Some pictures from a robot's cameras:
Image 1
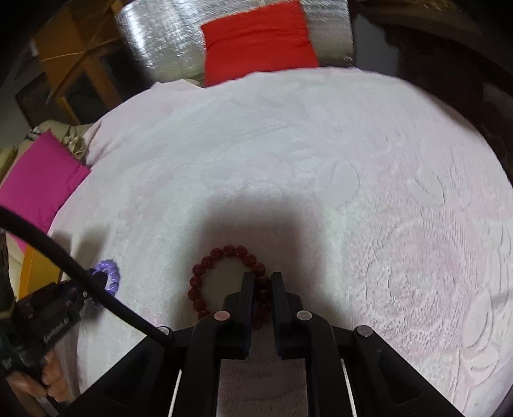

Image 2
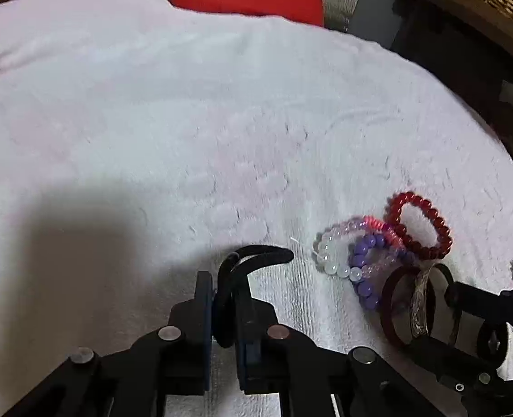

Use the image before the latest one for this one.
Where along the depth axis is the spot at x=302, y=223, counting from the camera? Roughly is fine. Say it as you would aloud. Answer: one hundred fifty millimetres
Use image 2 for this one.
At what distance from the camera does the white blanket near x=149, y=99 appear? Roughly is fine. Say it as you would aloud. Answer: two hundred twenty-four millimetres
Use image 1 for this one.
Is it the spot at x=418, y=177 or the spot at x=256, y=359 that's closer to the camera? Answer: the spot at x=256, y=359
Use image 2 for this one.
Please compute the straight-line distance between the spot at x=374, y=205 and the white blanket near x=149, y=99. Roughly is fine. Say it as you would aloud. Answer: two hundred six millimetres
